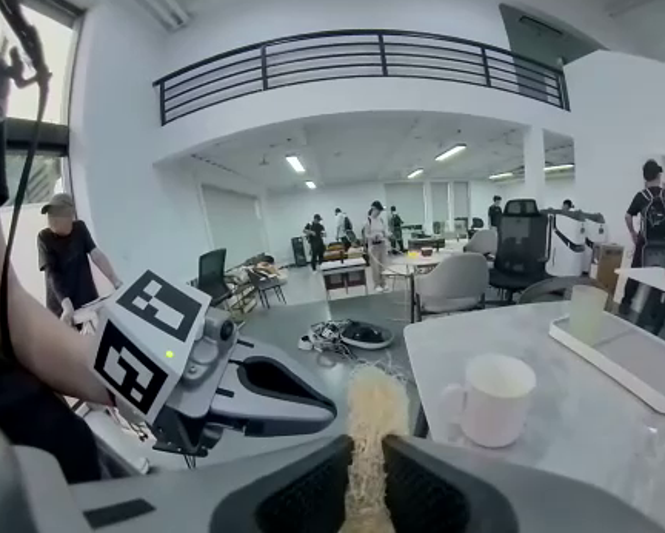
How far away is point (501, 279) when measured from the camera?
1.790 metres

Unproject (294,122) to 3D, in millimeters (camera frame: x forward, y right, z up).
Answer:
(2685, -474, 1705)

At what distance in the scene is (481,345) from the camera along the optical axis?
15.67 inches

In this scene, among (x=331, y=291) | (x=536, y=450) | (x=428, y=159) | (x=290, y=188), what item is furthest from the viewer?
(x=290, y=188)

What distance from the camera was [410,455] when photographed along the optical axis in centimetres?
6.6

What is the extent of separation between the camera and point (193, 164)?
3.588 metres

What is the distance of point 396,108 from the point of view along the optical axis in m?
2.535

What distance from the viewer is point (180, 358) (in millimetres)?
129

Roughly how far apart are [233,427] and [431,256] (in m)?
1.808

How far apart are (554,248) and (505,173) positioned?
2.937 meters

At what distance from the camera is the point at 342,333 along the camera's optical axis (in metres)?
1.777

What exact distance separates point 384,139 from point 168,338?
14.347 feet

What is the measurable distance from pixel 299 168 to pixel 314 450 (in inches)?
193.57

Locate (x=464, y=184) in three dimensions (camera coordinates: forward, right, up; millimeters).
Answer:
(4651, 2789, 1933)

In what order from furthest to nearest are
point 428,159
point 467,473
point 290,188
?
point 290,188 > point 428,159 > point 467,473

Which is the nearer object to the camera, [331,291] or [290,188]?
[331,291]

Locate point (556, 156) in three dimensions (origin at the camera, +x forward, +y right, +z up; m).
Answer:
(3.038, 3.853, 2.270)

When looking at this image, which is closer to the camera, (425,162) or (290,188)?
(425,162)

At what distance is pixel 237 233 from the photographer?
16.194 feet

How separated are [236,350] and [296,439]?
3.786 feet

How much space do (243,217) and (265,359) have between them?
5.573 m

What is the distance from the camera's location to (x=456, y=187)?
4691 millimetres
